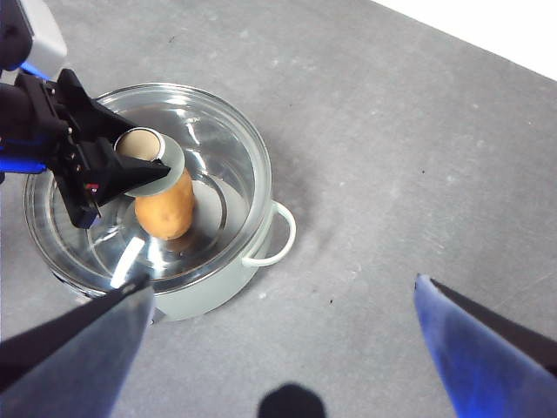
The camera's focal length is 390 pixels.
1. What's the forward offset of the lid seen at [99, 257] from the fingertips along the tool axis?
Approx. 281 mm
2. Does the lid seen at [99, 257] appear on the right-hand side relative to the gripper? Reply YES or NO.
NO
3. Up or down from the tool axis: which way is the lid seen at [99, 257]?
Down
